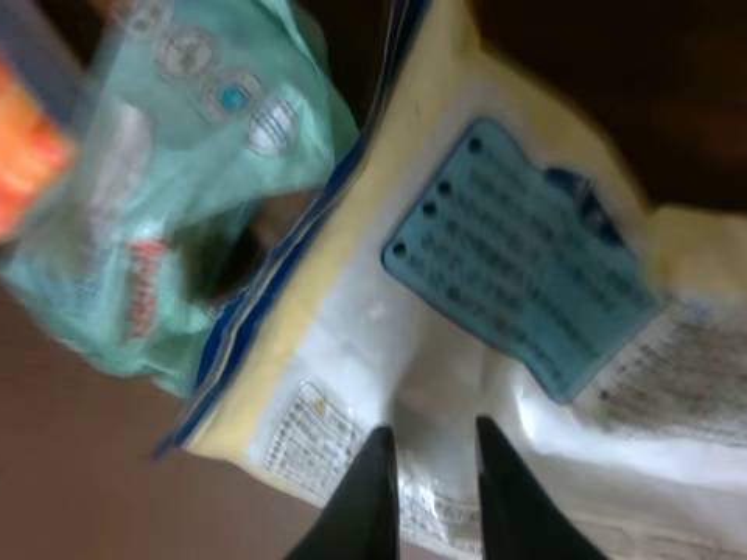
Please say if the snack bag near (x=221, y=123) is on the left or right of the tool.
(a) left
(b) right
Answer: (a)
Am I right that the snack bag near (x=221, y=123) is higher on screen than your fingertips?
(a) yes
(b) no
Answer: (a)
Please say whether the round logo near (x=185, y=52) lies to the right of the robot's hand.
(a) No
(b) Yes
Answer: (a)
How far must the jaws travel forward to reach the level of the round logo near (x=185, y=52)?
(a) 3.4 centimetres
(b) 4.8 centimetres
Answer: (b)
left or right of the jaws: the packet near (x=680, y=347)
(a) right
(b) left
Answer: (a)
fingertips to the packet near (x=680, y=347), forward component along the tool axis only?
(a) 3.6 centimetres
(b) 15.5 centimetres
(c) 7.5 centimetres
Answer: (a)
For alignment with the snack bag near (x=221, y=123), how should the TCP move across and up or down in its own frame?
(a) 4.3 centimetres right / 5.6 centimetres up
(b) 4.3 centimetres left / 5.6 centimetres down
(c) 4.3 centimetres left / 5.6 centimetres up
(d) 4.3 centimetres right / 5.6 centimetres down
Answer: (c)
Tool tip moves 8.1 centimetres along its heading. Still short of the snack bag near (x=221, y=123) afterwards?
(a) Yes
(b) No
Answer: (b)
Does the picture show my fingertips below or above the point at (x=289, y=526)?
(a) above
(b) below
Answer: (a)
